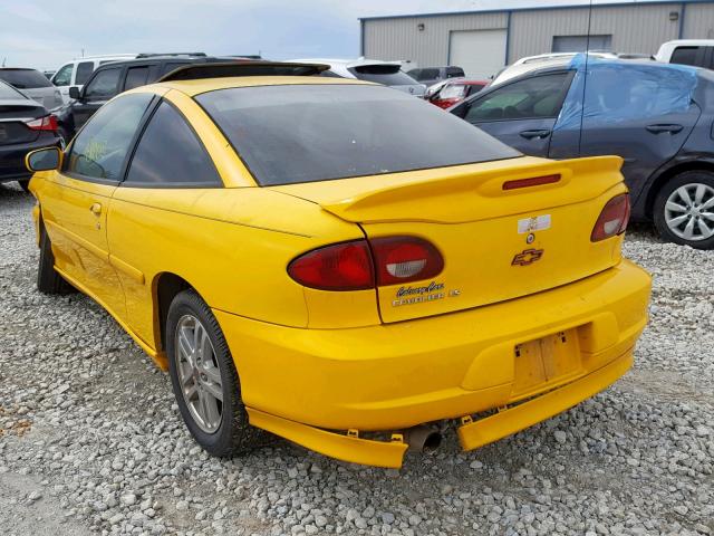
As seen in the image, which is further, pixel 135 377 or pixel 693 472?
pixel 135 377

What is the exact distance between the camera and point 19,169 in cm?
835

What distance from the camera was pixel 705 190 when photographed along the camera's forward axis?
17.9 feet

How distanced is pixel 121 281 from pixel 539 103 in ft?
14.8

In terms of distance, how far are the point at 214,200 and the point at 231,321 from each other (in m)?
0.46

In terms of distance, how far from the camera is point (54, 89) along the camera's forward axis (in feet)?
46.2

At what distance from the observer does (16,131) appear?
8.44 m

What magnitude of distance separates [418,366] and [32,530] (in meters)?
1.47

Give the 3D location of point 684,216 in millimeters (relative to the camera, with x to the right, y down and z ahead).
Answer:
(2650, -420, 5586)

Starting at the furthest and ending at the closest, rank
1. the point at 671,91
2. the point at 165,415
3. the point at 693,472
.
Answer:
the point at 671,91 → the point at 165,415 → the point at 693,472

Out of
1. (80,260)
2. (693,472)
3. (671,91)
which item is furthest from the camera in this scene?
(671,91)

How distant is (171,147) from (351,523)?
5.48 ft

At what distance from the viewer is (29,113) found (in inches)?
339

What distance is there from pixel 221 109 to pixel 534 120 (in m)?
4.17

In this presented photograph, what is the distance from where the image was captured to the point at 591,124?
5961 millimetres

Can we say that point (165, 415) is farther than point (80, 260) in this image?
No

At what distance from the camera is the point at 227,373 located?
2.42m

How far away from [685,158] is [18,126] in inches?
292

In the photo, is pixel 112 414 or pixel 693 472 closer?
pixel 693 472

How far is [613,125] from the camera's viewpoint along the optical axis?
19.2 feet

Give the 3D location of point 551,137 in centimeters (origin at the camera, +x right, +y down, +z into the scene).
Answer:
(173, -116, 615)

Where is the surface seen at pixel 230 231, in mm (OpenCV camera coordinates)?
(-424, -121, 2309)

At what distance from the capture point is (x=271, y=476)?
2621mm
